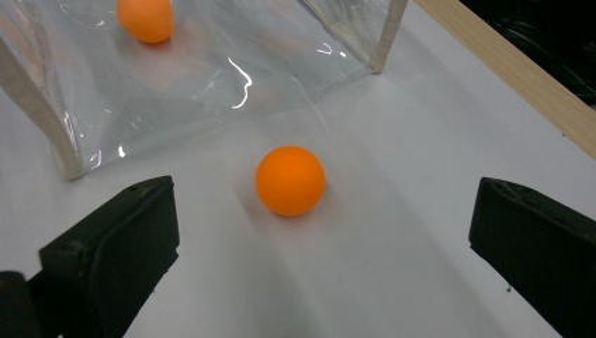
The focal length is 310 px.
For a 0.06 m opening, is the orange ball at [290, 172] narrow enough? yes
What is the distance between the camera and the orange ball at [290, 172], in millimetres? 162 mm
